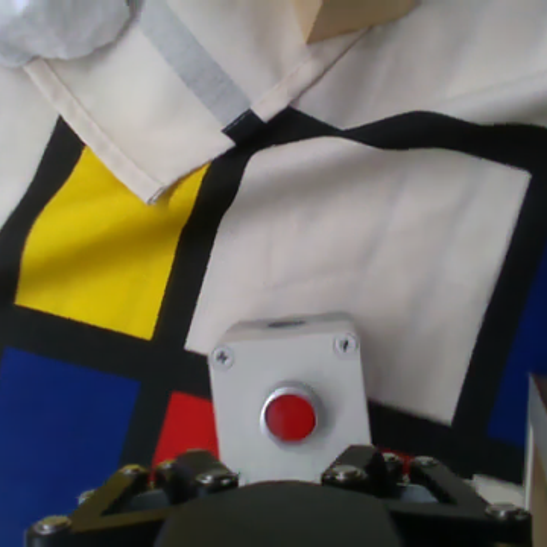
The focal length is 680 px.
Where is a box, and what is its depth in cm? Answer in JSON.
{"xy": [287, 398], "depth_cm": 32.0}
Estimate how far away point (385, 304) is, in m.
0.41
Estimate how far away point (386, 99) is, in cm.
39.7
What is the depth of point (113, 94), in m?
0.39
